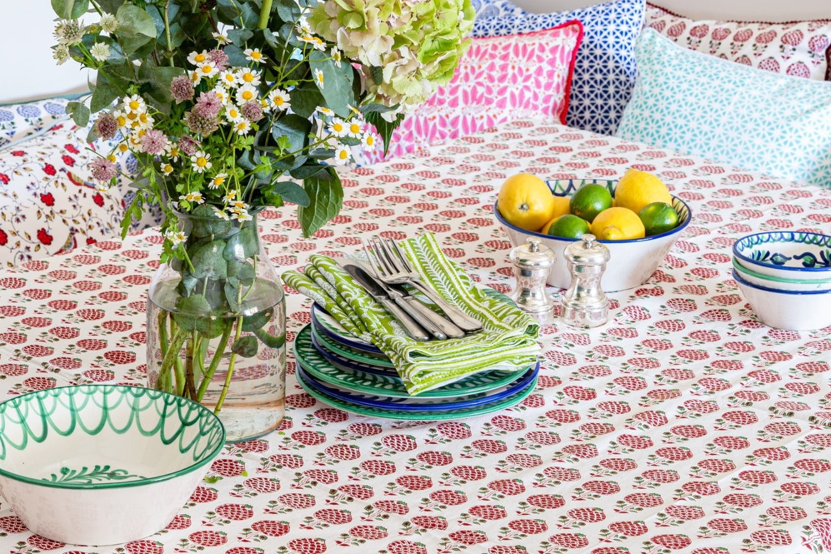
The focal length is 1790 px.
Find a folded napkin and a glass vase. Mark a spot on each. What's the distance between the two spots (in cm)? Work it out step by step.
Folded napkin: pixel (427, 356), depth: about 172.4 cm
Glass vase: pixel (220, 326), depth: about 164.8 cm
Offset in the image plane: about 19.7 cm
Depth offset = 172.4 - 164.8 = 7.6 cm
Straight-line distance = sqrt(offset in the image plane^2 + depth offset^2) = sqrt(19.7^2 + 7.6^2) = 21.1 cm
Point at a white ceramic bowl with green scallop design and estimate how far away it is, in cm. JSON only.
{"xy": [97, 459], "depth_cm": 162.6}
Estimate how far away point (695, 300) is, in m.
1.992
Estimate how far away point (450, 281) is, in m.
1.917
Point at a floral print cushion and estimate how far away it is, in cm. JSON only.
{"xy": [9, 203], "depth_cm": 258.1}
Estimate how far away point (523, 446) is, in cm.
170.2
